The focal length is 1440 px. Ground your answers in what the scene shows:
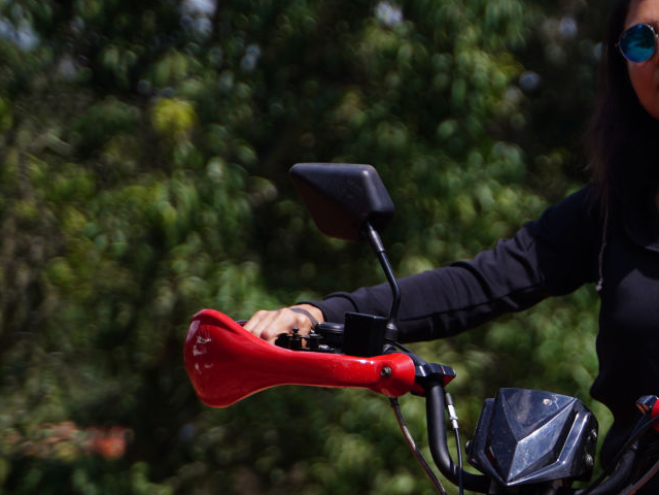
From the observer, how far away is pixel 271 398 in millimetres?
5597

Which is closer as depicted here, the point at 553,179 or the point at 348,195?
the point at 348,195

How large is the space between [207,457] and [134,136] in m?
1.27

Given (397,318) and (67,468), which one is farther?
(67,468)

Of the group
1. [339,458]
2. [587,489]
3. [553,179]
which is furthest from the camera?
[553,179]

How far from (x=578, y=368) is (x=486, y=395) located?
49 centimetres

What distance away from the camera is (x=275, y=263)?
233 inches

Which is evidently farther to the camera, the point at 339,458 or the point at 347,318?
the point at 339,458

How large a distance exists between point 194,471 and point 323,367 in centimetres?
361

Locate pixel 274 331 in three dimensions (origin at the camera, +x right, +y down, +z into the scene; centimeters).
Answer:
(-9, 14, 238)

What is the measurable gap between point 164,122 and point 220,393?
3.12m

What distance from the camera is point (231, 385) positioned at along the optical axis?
90.5 inches

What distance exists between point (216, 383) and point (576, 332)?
3.27 m

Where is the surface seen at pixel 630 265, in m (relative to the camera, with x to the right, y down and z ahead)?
(0.55, 0.03, 2.60)

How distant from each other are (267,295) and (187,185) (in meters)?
0.51

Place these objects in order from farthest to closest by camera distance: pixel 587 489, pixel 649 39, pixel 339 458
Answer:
pixel 339 458 → pixel 649 39 → pixel 587 489

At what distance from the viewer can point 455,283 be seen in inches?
106

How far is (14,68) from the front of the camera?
17.6ft

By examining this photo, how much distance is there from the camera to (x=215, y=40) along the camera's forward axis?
576 cm

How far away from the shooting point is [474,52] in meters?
5.56

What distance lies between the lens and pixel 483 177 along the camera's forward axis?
568cm

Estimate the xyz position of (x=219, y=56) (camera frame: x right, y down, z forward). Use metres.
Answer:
(-0.42, -0.74, 5.69)

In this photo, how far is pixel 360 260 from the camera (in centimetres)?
593
